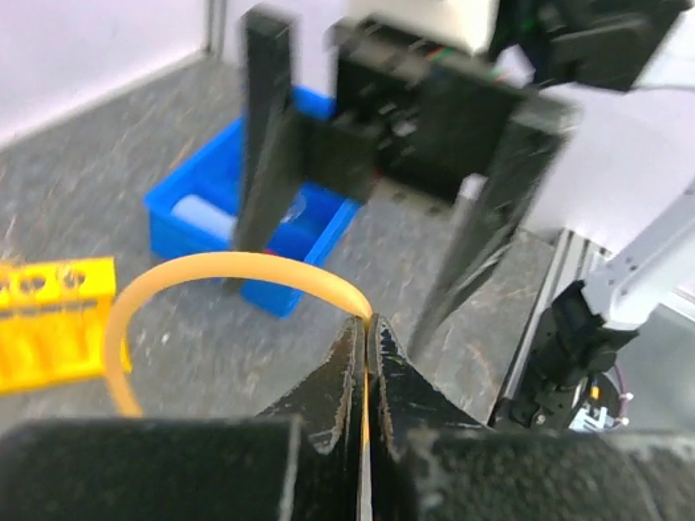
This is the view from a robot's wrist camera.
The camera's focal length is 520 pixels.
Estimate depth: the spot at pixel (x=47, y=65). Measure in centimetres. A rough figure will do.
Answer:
approx. 71 centimetres
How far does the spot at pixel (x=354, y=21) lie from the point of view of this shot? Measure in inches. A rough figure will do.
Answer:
approx. 9 inches
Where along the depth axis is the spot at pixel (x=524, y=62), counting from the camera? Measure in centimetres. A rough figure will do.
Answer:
approx. 29 centimetres
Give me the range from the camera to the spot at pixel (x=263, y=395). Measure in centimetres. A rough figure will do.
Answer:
approx. 55 centimetres
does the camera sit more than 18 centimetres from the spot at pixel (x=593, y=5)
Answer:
yes
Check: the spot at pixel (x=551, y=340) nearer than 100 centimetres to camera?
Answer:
yes
